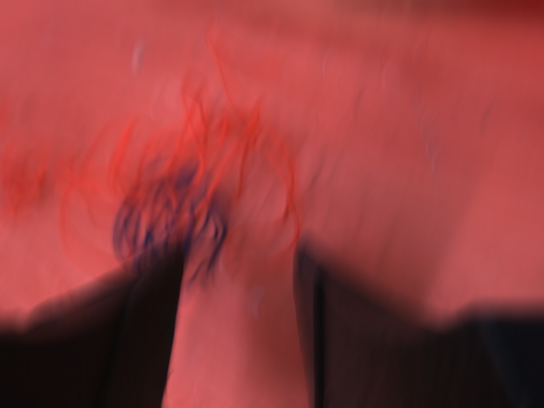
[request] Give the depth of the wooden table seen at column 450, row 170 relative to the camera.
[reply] 15.2 centimetres
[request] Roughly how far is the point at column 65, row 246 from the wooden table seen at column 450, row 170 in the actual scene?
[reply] 20.8 centimetres
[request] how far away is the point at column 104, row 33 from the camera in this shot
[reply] 23.8 centimetres
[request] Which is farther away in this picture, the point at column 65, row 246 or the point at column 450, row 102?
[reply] the point at column 65, row 246
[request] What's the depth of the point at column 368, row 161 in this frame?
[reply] 16.4 centimetres
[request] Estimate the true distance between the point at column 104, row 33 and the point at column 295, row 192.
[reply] 17.8 centimetres
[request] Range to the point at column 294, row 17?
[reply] 19.1 centimetres
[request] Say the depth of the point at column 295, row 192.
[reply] 17.1 centimetres
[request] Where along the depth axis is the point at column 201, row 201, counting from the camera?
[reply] 18.4 centimetres
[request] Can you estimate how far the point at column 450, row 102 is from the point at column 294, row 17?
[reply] 9.1 centimetres
